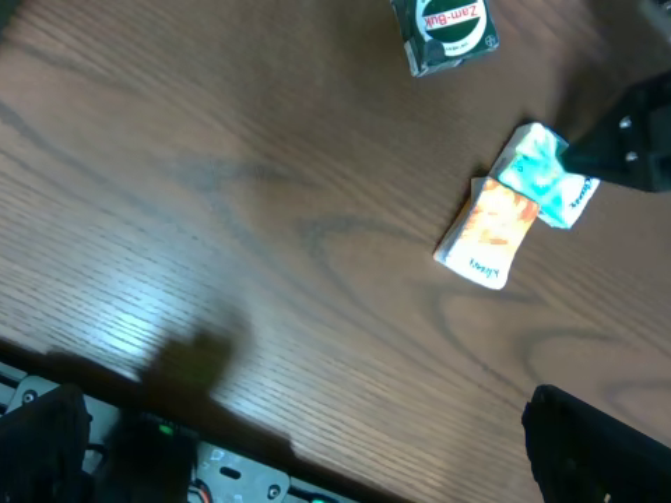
[request] depth of the spot at pixel 94,368
a) 0.040 m
b) 0.320 m
c) 0.080 m
d) 0.160 m
[reply] b)
[request] Let me know the depth of the spot at pixel 579,146.
a) 0.156 m
b) 0.075 m
c) 0.036 m
d) 0.325 m
[reply] d)
[request] Depth comparison between the spot at pixel 466,365 and the spot at pixel 116,111: which is farther?
a) the spot at pixel 466,365
b) the spot at pixel 116,111
[reply] a)
[request] Say whether the spot at pixel 385,168 is located less than 0.2 m from the camera that shot this.
a) No
b) Yes
[reply] a)
[request] Distance, the spot at pixel 579,146 to the spot at pixel 116,111?
a) 0.516 m
b) 0.325 m
[reply] b)
[request] Estimate how far from the lens the spot at pixel 292,474 is.
a) 0.359 m
b) 0.197 m
c) 0.655 m
d) 0.108 m
[reply] a)
